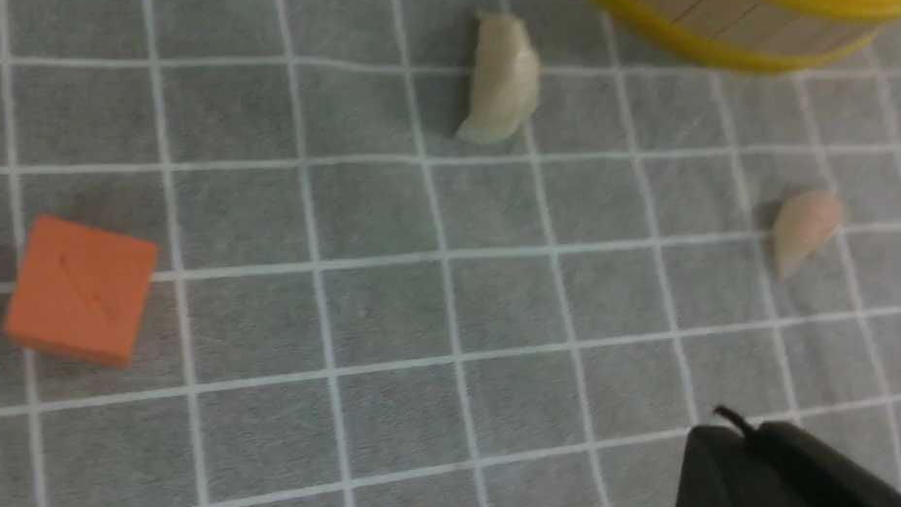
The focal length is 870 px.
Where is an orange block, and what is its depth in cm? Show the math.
Location: (83, 283)
Endpoints: (19, 277), (142, 308)
Apparent span = sqrt((142 - 19)^2 + (308 - 277)^2) = 127 px
True span: about 3.5 cm
Distance = focal length * true span / apparent span = 870 * 3.5 / 127 = 24.0 cm
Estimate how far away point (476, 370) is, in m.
0.328
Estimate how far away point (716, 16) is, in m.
0.355
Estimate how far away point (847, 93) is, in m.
0.436
